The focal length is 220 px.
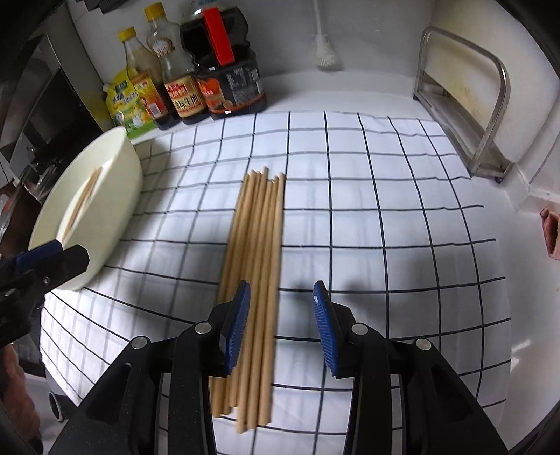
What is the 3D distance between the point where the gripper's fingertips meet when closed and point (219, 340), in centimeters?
6.1

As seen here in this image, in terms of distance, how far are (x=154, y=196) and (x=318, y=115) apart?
0.242 meters

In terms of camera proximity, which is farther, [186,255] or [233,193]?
[233,193]

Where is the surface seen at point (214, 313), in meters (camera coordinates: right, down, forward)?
(-0.030, 0.033, 0.089)

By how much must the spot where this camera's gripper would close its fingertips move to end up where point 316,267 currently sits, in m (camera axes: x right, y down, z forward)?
(0.027, -0.013, 0.044)

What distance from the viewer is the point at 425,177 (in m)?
0.187

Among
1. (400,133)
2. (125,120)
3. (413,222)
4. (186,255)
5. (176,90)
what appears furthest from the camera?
(125,120)

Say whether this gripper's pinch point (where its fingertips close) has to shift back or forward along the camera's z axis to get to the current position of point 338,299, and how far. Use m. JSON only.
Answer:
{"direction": "forward", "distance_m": 0.029}

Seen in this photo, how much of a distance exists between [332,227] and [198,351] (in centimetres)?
15.3

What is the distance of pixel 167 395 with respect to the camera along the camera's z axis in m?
0.133

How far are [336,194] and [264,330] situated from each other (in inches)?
5.52

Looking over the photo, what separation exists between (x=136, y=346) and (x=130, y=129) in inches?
19.85

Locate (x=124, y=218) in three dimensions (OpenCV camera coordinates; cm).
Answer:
(-19.6, -2.5, 21.7)

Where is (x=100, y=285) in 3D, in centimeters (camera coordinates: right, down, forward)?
(-23.2, 6.0, 19.9)

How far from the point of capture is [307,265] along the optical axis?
0.175 meters

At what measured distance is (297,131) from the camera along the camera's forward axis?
0.795 ft

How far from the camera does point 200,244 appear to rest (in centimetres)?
20.2

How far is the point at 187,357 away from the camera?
0.197 feet

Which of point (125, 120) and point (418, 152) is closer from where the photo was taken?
point (418, 152)

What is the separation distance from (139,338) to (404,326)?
0.554 feet

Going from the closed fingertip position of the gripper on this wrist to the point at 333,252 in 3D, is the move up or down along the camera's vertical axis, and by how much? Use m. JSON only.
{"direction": "up", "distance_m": 0.025}

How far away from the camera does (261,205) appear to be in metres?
0.208

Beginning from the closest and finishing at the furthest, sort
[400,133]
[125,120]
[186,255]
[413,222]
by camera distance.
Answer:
[413,222], [186,255], [400,133], [125,120]

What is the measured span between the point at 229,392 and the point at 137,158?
31.4cm

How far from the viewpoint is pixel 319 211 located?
0.648ft

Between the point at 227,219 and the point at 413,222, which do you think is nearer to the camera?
the point at 413,222

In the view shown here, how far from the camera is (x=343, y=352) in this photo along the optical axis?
0.225 ft
